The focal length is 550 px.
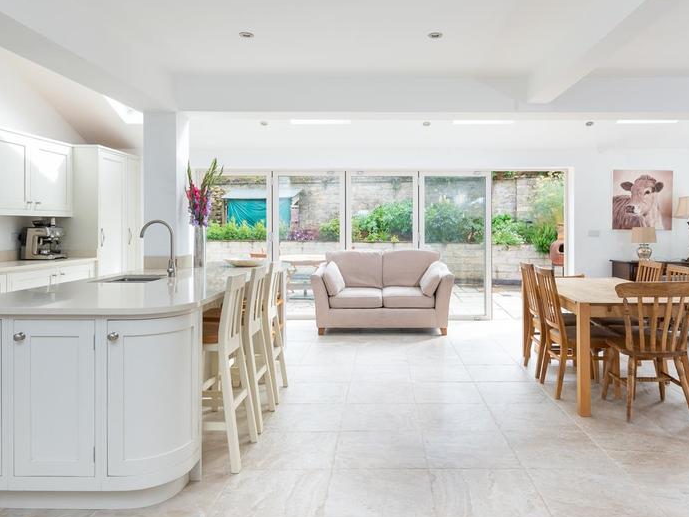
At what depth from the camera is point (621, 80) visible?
450cm

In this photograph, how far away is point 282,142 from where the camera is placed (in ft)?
23.4

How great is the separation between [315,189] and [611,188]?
396 cm

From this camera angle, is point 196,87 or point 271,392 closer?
point 271,392

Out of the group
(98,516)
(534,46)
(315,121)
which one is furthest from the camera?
(315,121)

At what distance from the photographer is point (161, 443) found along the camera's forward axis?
253cm

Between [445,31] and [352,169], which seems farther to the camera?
[352,169]

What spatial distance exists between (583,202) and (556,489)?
5418mm

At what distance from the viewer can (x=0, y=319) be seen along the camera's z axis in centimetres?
247

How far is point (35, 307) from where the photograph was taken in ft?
7.92

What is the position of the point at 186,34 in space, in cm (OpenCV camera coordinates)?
(-106, -151, 376)

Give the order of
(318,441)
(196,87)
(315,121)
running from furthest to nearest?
1. (315,121)
2. (196,87)
3. (318,441)

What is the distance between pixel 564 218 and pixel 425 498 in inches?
233

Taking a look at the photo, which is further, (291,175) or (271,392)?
(291,175)

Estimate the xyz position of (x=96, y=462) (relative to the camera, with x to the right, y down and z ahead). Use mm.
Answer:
(-1052, 868, 2474)

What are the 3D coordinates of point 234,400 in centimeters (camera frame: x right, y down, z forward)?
(-58, 75, 302)

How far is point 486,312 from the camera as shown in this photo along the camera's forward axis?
7.19m

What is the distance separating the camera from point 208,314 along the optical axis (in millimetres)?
3570

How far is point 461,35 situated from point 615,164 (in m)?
4.53

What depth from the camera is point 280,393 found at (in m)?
4.12

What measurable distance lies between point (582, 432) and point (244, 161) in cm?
551

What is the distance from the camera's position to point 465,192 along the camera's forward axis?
723 cm

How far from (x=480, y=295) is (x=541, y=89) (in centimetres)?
356
